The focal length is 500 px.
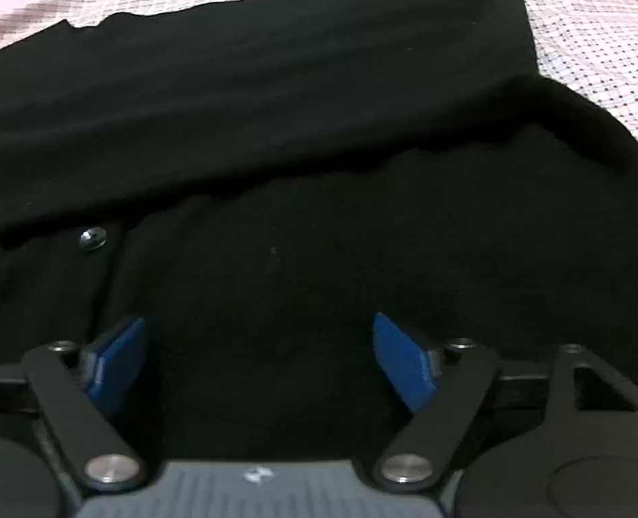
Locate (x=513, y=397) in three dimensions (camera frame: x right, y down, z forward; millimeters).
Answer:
(38, 28, 92)

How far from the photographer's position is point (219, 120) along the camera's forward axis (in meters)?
0.23

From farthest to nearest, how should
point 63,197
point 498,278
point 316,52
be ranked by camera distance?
1. point 316,52
2. point 63,197
3. point 498,278

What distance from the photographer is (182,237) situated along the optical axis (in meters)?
0.18

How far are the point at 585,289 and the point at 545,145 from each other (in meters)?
0.07

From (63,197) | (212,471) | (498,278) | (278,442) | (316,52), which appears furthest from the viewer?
(316,52)

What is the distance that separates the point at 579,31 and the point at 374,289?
23.3 cm

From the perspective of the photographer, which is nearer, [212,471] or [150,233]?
[212,471]

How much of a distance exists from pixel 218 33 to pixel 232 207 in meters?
0.18

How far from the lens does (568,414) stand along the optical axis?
71mm

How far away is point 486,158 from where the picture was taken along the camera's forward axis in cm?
19.3

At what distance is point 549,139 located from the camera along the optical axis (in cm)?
19.7

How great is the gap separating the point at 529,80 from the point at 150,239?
0.17 metres

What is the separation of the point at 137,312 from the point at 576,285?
0.486 ft

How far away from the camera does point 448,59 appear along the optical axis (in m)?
0.25

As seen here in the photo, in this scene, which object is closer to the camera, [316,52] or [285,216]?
[285,216]

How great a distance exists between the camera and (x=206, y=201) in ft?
0.64

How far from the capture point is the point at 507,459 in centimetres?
6.0

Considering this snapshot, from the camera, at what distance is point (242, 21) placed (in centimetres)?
31.9

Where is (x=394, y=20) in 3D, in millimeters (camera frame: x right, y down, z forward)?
(50, -144, 283)

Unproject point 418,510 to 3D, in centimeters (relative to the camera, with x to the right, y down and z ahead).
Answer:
(1.2, 3.0, 5.3)

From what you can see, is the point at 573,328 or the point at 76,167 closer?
the point at 573,328

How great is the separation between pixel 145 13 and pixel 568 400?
422mm
